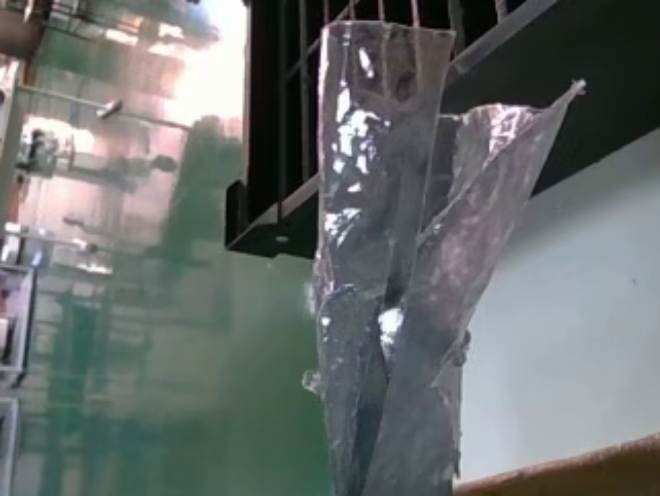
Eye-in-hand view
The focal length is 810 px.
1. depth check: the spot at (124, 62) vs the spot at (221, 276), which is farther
the spot at (124, 62)
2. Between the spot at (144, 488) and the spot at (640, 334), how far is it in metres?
about 3.50 metres
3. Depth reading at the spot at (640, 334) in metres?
about 0.49 metres
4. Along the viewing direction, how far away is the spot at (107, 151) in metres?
about 5.40 metres
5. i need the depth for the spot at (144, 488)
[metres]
about 3.67 metres
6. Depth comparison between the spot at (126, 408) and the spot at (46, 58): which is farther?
the spot at (46, 58)
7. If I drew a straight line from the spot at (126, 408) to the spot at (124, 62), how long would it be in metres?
about 2.45 metres
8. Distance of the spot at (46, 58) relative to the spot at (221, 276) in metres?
about 5.10 metres
